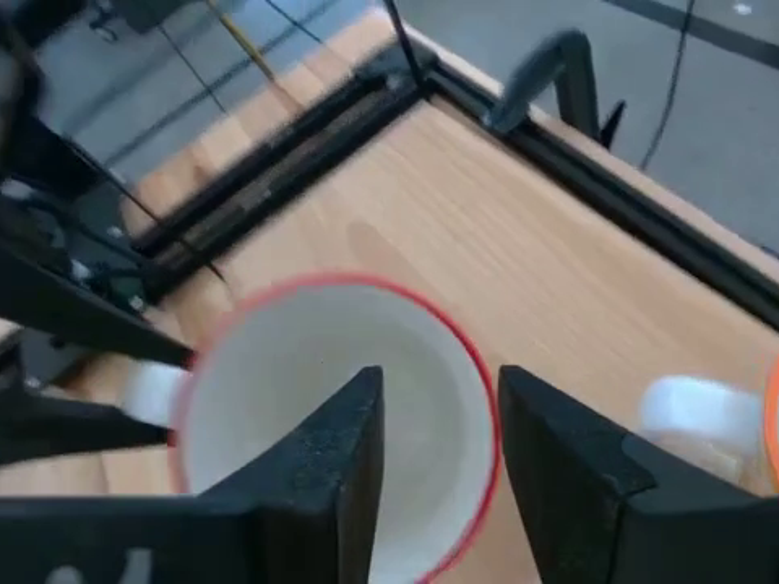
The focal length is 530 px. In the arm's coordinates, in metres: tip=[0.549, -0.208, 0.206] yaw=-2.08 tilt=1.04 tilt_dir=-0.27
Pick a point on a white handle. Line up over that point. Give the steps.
White handle: pixel (682, 404)
Spot straight below the gripper: (558, 532)
Error right in the image: about 0.050 m
Error up in the image: about 0.012 m
Image right, in the arm's axes = (cos(yaw), sin(yaw)) = (cos(-2.08), sin(-2.08)) = (-0.487, -0.873)
Image up, in the arm's axes = (-sin(yaw), cos(yaw)) = (0.873, -0.487)
Move = error right * image right + error up * image up = 0.050 * (-0.487, -0.873) + 0.012 * (0.873, -0.487) = (-0.014, -0.049) m
Goal = tip + move = (0.549, -0.208) + (-0.014, -0.049) = (0.535, -0.257) m
Length of the move = sqrt((-0.014)^2 + (-0.049)^2) = 0.051 m
Already lined up (within 0.02 m)? 0.051 >= 0.02, so no
